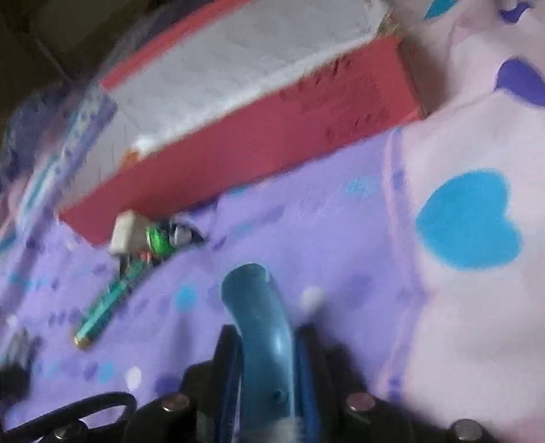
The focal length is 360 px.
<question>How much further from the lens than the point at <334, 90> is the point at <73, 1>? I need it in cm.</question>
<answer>115.3 cm</answer>
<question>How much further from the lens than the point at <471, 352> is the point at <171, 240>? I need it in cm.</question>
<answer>11.6 cm</answer>
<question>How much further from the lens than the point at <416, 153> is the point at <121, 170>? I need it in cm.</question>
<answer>7.0 cm</answer>
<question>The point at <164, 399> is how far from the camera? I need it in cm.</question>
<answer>7.5 cm</answer>
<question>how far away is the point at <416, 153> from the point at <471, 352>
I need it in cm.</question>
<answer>8.8 cm</answer>
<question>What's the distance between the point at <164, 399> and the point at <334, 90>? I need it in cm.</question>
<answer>14.9 cm</answer>
